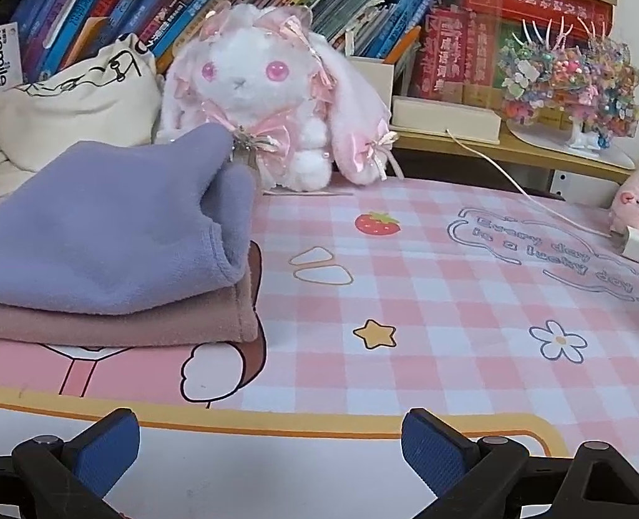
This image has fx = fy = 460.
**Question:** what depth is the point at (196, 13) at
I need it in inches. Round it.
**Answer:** ~19 inches

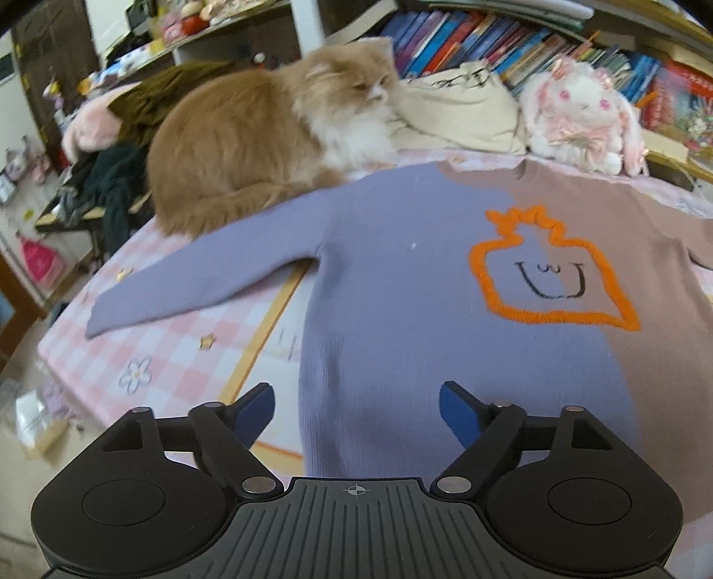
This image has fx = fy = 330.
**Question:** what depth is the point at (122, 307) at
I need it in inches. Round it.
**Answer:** ~12 inches

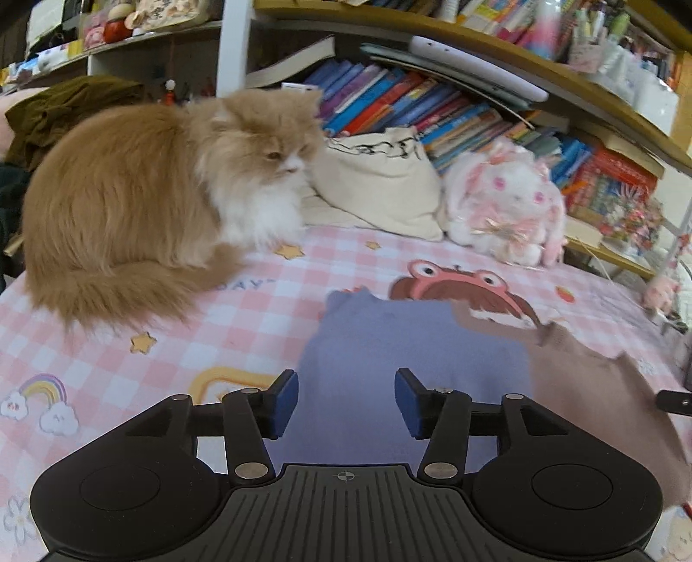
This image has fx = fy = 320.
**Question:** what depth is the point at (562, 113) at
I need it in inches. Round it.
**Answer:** ~18 inches

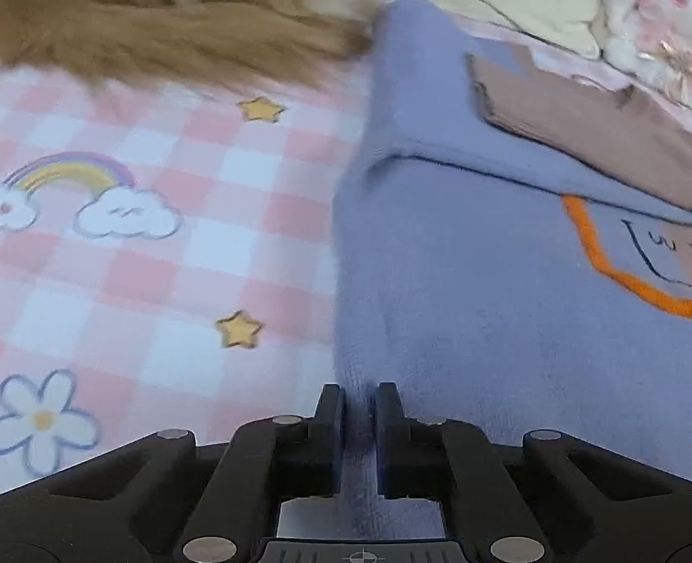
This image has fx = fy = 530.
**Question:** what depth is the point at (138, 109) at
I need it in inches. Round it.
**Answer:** ~10 inches

